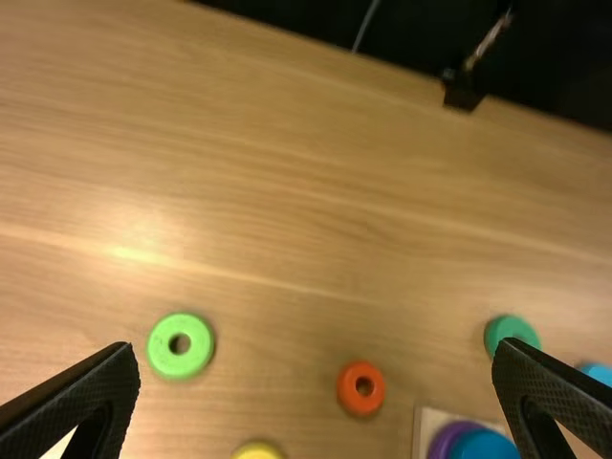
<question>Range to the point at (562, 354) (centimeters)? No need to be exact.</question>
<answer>Looks like 41 cm.</answer>
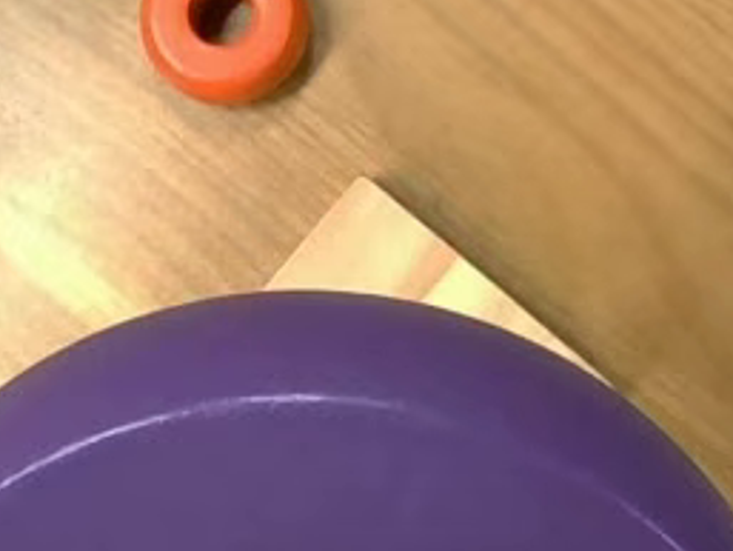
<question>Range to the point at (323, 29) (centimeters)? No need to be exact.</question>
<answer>Looks like 30 cm.</answer>
